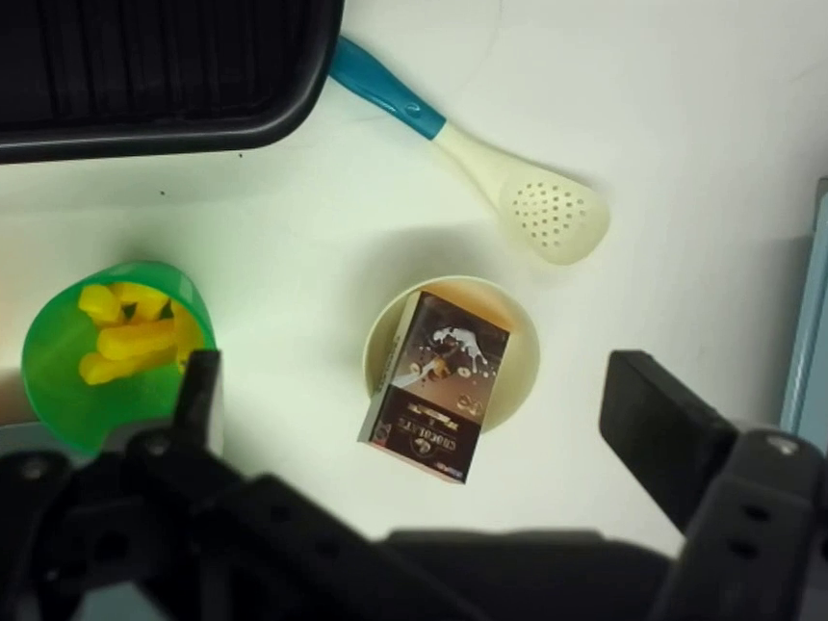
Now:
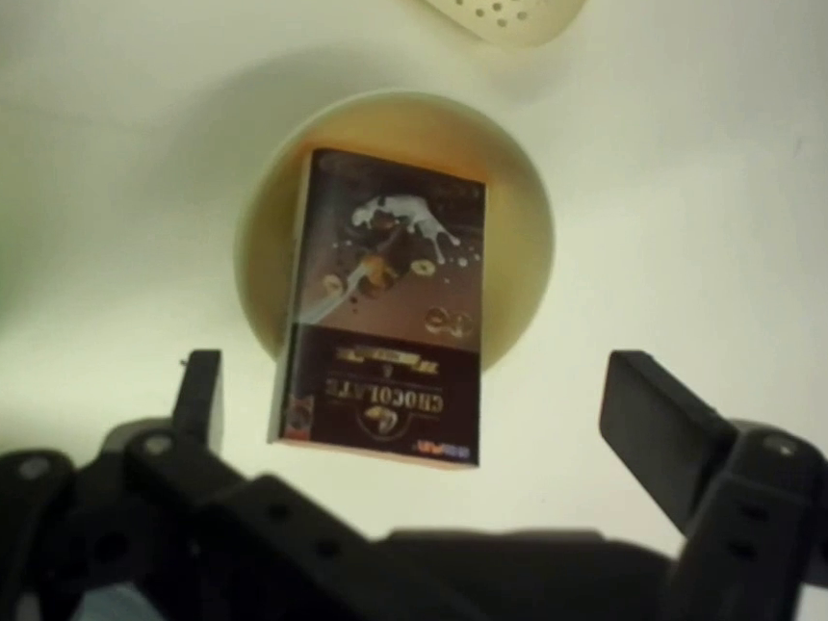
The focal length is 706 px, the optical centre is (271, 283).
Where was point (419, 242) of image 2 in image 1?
[465, 357]
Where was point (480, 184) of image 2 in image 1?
[507, 332]
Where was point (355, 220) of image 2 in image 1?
[435, 337]
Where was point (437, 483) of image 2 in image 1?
[431, 491]
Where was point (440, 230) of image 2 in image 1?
[478, 353]
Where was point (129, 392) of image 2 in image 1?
[269, 387]
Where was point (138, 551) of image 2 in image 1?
on the gripper
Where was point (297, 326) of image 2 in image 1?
[391, 386]
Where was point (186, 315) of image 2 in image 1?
[316, 353]
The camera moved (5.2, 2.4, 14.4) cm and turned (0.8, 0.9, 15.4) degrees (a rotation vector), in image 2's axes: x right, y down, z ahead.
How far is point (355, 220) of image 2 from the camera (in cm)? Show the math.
Match in image 1: (435, 337)
Lens distortion: small
Without the rotation = (435, 337) rotated by (-0.8, -0.9, -15.4) degrees = (433, 303)
Shift in y = 303 − 220 = 83 px
Pixels from centre = 303 − 283 = 20 px
Depth = (focal length × move down − pixels from centre × move ahead) / shift = (706 × 2.4 − 20 × 14.4) / 83 = (1694.4 − 288) / 83 = 1406.4 / 83 = 16.9 cm
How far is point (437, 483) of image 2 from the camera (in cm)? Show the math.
Match in image 1: (431, 491)
Lens distortion: small
Without the rotation = (431, 491) rotated by (-0.8, -0.9, -15.4) degrees = (471, 452)
Shift in x = 471 − 437 = 34 px
Pixels from centre = 471 − 271 = 200 px
Depth = (focal length × move right − pixels from centre × move ahead) / shift = (706 × 5.2 − 200 × 14.4) / 34 = (3671.2 − 2880) / 34 = 791.2 / 34 = 23.3 cm
